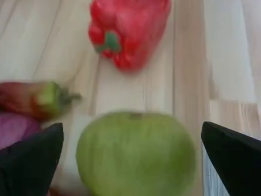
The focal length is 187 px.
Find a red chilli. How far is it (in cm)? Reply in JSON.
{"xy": [30, 99], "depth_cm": 17.2}
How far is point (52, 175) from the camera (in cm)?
9.2
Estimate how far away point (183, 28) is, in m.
0.213
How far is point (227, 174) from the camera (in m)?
0.086
